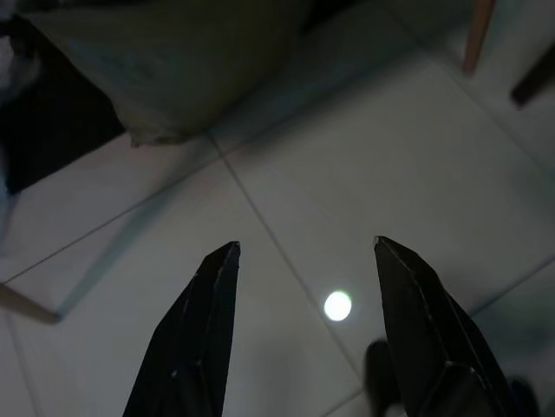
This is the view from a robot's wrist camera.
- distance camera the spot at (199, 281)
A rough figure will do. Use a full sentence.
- The distance from the camera to the spot at (199, 281) is 0.09 m.
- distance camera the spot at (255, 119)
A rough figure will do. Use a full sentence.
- The distance from the camera to the spot at (255, 119) is 0.86 m.
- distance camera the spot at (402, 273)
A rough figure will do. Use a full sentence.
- The distance from the camera to the spot at (402, 273) is 0.09 m.
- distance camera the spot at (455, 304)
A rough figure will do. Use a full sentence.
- The distance from the camera to the spot at (455, 304) is 0.08 m.
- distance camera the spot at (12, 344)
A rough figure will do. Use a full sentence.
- The distance from the camera to the spot at (12, 344) is 0.71 m.
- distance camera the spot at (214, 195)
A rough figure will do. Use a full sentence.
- The distance from the camera to the spot at (214, 195) is 0.80 m.
